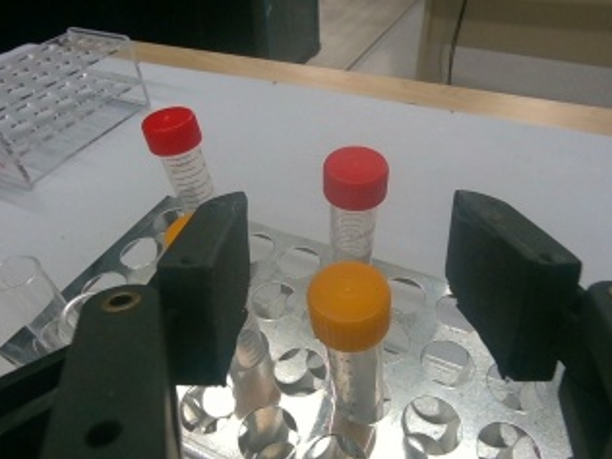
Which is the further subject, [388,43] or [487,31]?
[388,43]

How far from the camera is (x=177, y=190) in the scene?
17.9 cm

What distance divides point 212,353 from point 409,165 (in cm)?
31.1

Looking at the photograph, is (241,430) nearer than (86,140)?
Yes

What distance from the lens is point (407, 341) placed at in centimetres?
15.5

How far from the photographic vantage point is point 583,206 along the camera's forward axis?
0.312 metres

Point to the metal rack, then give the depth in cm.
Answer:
(452, 384), 14.4 cm

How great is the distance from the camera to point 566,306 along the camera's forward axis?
0.074m

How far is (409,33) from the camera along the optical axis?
252.5cm

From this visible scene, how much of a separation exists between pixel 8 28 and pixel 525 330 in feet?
4.651

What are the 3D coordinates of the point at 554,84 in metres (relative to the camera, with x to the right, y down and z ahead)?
(1.160, -0.677, 1.911)

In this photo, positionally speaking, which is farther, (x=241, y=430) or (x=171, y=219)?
(x=171, y=219)

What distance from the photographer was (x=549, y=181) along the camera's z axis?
33.6 centimetres

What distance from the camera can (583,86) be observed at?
6.124ft

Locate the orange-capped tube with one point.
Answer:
[349, 332]

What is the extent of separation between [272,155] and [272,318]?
239 millimetres

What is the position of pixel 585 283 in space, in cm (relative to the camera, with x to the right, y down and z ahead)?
(17.7, 3.4, 26.0)

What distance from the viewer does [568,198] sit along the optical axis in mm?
319

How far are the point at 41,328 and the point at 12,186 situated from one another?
0.274m
